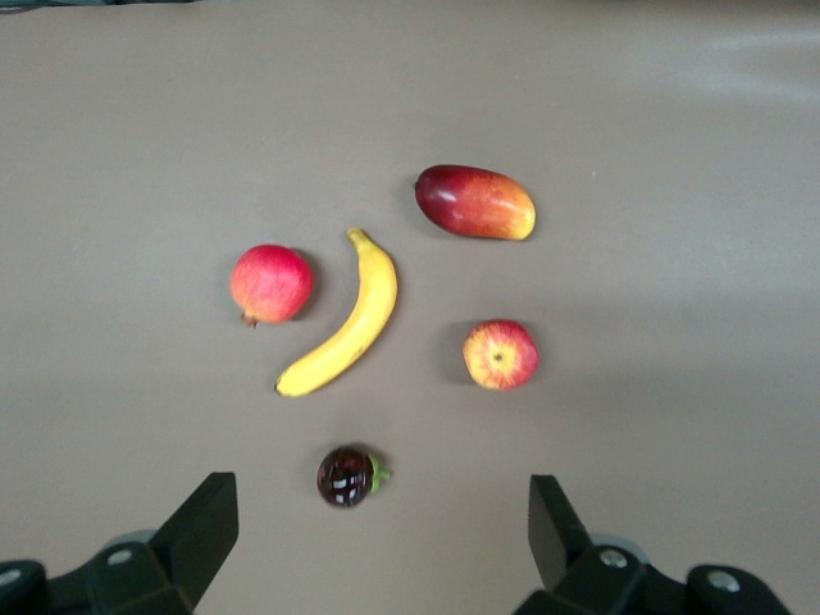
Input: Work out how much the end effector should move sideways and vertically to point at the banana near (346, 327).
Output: 5.9 centimetres to the left, 1.7 centimetres up
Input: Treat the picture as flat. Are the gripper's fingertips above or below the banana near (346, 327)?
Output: below
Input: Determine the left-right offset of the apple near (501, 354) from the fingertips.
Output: 9.3 centimetres to the right
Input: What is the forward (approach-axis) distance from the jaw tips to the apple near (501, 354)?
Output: about 30.8 centimetres
